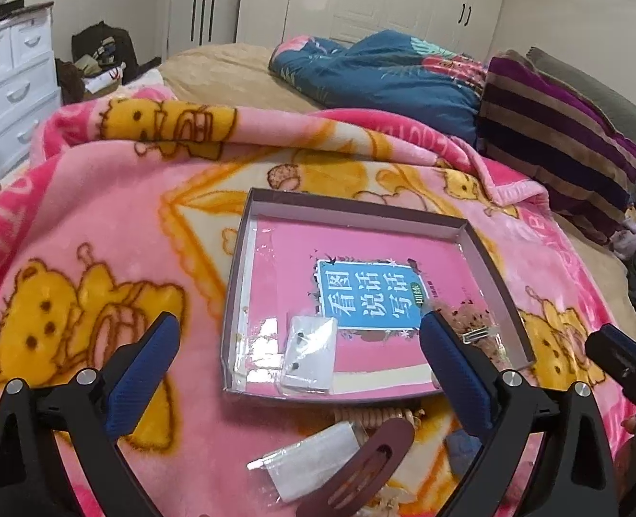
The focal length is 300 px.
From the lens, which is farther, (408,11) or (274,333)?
(408,11)

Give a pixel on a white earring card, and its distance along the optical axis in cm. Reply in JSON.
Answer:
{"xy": [311, 354], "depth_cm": 23.0}

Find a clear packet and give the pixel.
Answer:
(308, 462)

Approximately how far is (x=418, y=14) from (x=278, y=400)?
9.459 ft

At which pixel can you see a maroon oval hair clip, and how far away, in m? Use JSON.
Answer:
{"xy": [359, 476], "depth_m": 0.162}

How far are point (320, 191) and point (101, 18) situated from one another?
7.691 ft

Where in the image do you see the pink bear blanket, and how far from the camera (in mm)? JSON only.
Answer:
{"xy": [107, 227], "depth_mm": 271}

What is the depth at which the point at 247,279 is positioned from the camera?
28.1 centimetres

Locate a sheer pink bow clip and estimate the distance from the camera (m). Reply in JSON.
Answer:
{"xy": [474, 323], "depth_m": 0.264}

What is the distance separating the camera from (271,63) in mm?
840

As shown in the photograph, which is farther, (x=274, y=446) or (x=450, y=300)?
(x=450, y=300)

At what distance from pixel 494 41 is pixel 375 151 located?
2.892 metres

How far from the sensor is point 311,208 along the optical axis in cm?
34.8

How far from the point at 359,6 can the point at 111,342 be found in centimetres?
272.1

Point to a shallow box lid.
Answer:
[246, 237]

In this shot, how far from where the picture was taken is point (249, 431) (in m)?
0.189

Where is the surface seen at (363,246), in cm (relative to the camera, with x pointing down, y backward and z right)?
(-1.4, -35.2, 5.4)

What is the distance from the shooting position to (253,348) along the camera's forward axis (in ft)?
0.772

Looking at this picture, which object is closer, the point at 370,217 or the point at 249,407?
the point at 249,407

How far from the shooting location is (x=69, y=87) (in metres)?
0.831

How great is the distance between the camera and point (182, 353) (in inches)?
8.59

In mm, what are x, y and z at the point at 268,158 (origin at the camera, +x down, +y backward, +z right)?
(-157, -438, -76)

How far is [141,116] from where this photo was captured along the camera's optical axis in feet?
1.061
